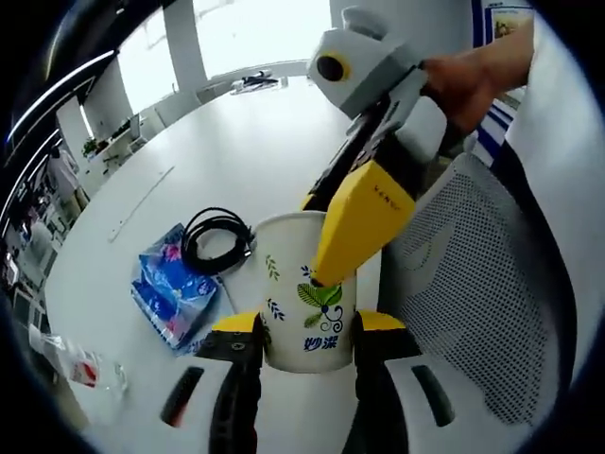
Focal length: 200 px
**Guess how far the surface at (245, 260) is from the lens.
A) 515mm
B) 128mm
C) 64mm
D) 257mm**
D) 257mm

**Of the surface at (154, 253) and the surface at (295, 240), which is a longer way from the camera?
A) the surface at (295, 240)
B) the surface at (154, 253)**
B) the surface at (154, 253)

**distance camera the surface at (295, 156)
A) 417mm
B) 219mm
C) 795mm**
A) 417mm

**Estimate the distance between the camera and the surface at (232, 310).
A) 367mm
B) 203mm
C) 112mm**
B) 203mm

